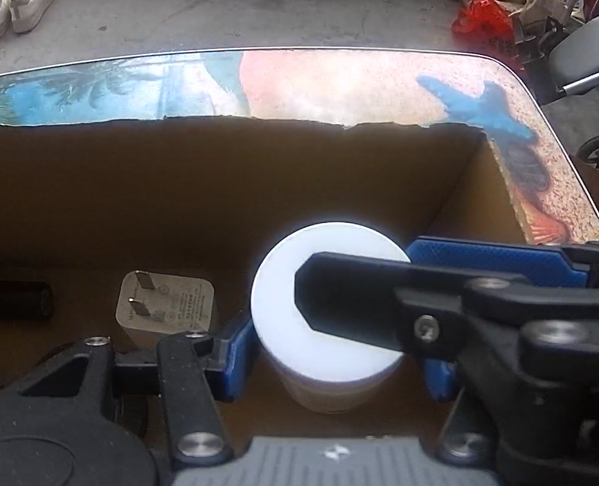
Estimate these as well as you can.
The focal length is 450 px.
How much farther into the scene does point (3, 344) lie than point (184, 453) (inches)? 5.4 inches.
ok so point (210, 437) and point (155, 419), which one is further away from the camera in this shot Point (155, 419).
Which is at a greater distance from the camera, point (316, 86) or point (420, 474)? Point (316, 86).
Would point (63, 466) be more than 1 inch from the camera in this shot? Yep.
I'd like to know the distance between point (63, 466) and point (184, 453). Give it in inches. 0.7 inches.
